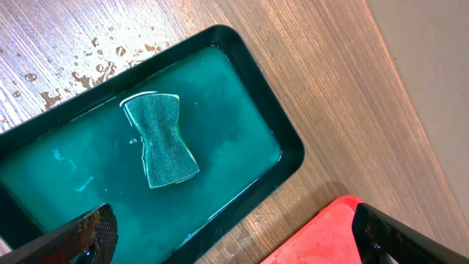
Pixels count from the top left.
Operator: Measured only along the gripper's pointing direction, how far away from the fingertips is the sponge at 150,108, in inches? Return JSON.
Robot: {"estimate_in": 5.8}
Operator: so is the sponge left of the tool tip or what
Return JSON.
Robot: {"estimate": true}
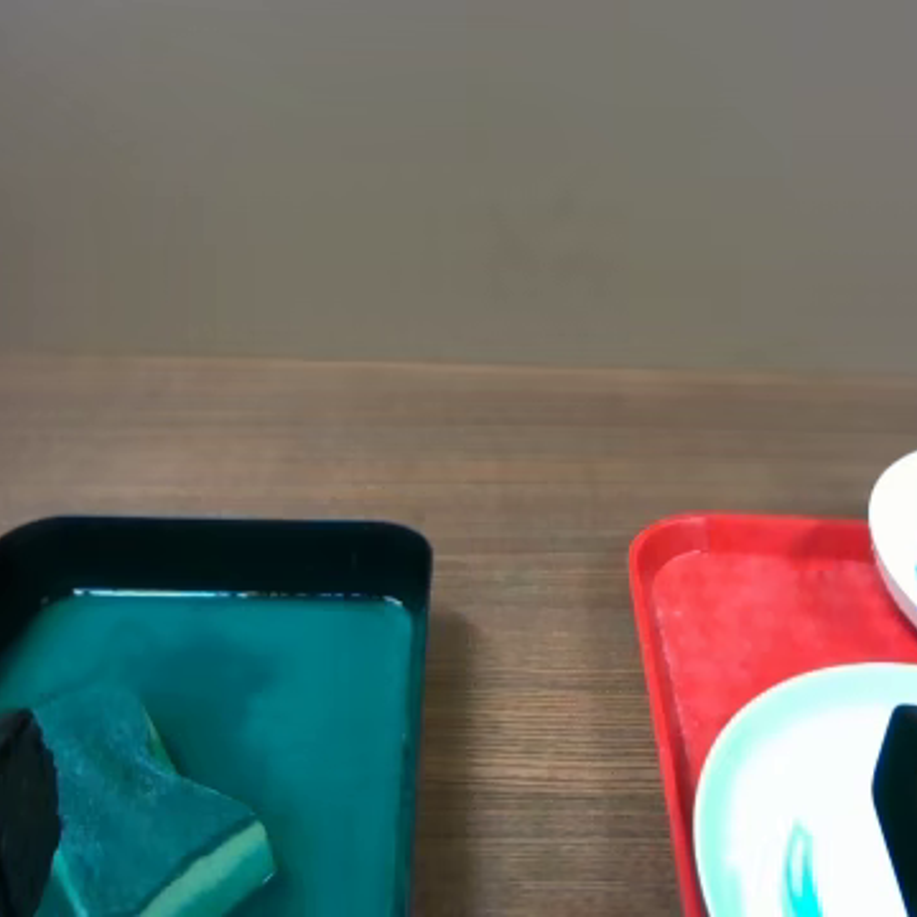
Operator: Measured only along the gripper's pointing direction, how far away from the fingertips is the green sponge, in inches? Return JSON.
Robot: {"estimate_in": 3.5}
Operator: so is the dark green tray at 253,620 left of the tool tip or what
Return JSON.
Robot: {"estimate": true}
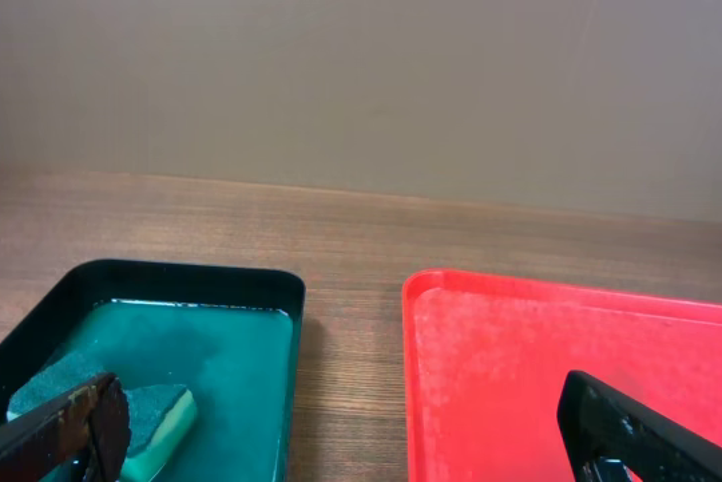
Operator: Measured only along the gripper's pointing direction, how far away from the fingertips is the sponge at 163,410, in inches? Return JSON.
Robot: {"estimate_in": 4.2}
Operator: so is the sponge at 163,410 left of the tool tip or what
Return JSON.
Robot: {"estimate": true}
